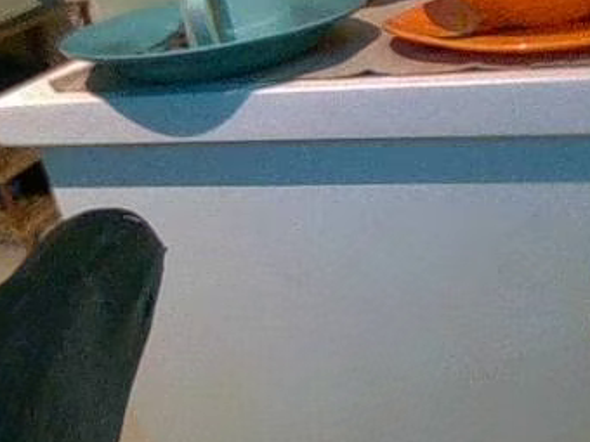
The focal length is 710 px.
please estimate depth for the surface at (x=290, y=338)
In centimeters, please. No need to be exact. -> About 56 cm.
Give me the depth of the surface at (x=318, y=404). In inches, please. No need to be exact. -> 23 in or so.
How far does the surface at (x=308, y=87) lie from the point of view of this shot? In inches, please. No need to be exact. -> Close to 17 in.
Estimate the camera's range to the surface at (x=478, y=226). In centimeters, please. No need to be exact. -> It's about 45 cm away.
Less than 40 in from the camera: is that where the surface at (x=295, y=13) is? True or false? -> true
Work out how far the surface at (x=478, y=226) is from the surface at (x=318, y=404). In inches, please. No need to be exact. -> Around 9 in, point to point.
